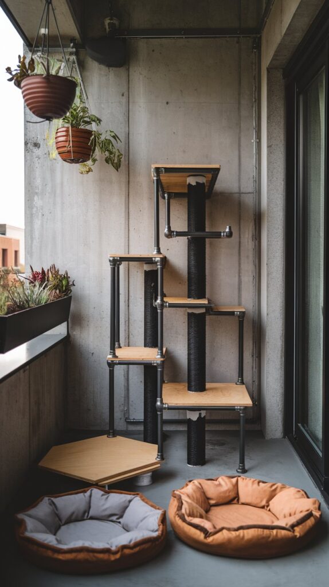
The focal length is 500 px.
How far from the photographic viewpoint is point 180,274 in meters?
4.07

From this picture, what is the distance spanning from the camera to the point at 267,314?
3.81 meters

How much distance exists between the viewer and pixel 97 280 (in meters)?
4.07

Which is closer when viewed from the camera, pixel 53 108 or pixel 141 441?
pixel 53 108

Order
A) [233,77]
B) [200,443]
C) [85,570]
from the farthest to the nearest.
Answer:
[233,77] > [200,443] > [85,570]

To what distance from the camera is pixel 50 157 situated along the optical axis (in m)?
3.88

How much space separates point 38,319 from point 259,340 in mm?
1804

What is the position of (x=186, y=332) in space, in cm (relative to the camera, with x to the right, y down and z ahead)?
(18, 31, 410)

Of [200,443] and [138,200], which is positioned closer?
[200,443]

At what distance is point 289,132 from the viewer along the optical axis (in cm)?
378

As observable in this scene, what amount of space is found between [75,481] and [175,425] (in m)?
1.14

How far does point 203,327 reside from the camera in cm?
351

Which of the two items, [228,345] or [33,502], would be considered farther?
[228,345]

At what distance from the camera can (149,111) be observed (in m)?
4.02

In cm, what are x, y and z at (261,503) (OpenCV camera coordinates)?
(54, 116, 279)

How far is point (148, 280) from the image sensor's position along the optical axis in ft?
12.4

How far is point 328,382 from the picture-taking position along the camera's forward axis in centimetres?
286

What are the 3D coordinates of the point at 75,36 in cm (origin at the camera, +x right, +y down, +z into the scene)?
(-68, -197, 387)

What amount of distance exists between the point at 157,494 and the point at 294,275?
73.4 inches

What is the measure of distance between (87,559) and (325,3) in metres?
3.06

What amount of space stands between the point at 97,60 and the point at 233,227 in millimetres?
1685

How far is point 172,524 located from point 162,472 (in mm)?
773

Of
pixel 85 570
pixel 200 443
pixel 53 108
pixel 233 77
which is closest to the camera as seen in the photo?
pixel 85 570
